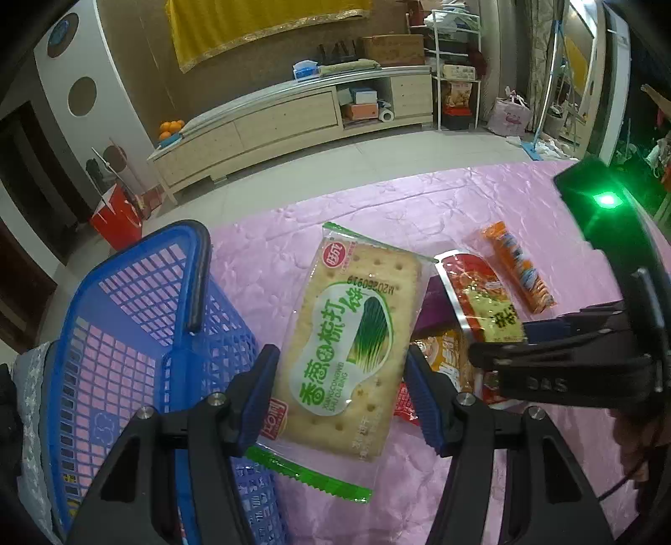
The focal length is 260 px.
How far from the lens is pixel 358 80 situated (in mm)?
1041

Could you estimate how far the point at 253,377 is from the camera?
0.089m

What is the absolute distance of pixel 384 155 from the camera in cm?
119.0

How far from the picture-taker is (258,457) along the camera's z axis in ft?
0.294

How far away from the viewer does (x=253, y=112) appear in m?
1.060

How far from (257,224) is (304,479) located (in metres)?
0.313

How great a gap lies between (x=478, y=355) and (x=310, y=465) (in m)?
0.125

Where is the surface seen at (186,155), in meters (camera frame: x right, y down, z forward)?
(-0.855, -0.705, 1.121)

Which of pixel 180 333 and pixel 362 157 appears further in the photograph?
pixel 362 157

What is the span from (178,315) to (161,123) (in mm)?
1886

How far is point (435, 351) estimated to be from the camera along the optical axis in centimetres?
18.9

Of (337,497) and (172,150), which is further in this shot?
(172,150)

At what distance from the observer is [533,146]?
108.7 cm

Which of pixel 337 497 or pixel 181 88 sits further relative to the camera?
pixel 181 88

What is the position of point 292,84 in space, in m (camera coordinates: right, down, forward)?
(-0.246, -1.038, 1.048)

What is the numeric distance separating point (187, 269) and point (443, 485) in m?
0.225

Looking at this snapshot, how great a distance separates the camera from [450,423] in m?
0.067

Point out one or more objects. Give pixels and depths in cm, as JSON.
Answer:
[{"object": "cracker pack", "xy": [348, 348], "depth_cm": 11.0}]
